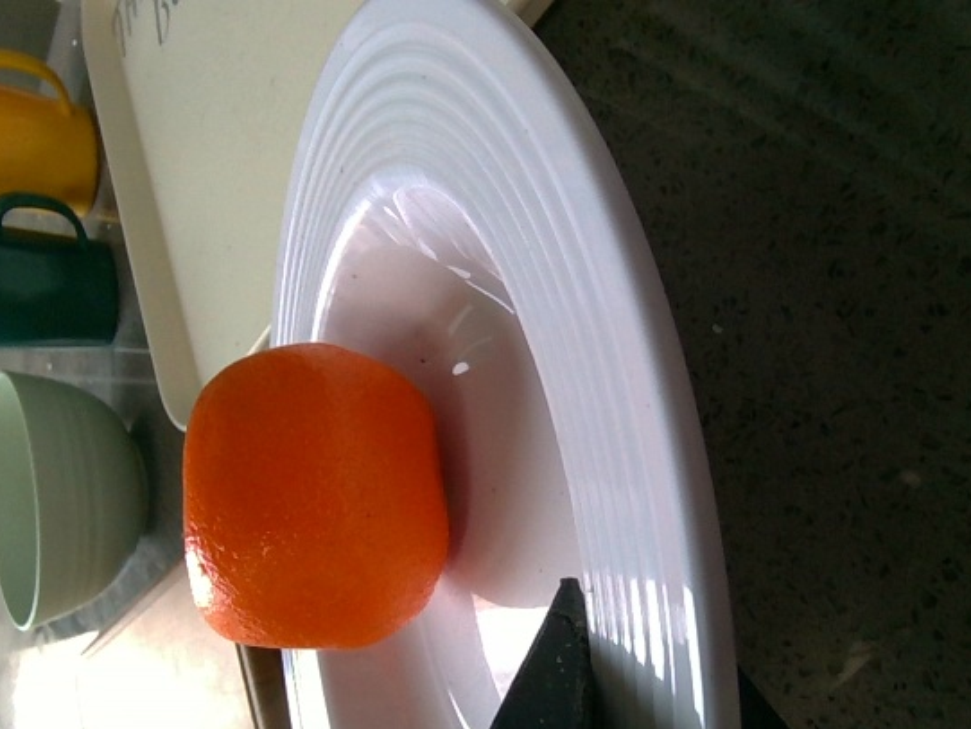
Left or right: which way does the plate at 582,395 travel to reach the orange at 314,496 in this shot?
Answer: Left
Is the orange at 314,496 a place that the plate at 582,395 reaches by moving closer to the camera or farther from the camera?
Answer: Farther
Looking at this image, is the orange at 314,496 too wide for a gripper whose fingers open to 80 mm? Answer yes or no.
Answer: No
